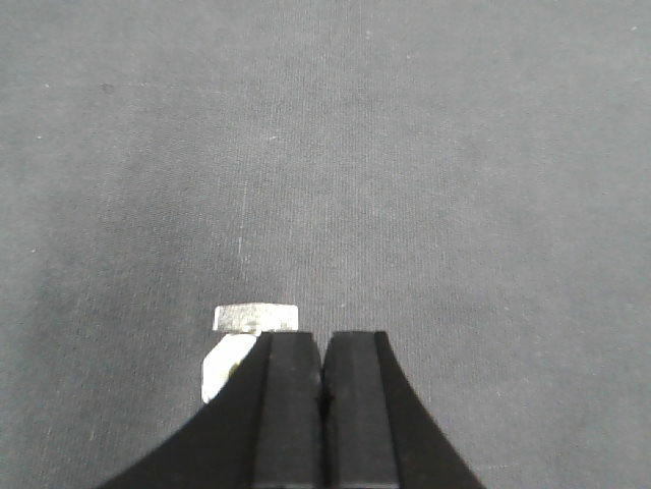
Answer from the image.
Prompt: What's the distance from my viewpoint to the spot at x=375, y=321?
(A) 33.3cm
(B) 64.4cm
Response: A

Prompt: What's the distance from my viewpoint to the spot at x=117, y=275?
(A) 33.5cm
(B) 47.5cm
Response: A

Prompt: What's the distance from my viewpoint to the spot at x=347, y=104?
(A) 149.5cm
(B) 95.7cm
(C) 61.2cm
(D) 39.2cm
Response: D

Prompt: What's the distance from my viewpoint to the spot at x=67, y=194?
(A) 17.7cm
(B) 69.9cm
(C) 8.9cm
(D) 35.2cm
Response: D

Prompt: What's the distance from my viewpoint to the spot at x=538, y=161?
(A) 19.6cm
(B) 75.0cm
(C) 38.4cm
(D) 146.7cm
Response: C

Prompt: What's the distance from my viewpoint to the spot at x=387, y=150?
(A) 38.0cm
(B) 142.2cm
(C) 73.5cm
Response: A

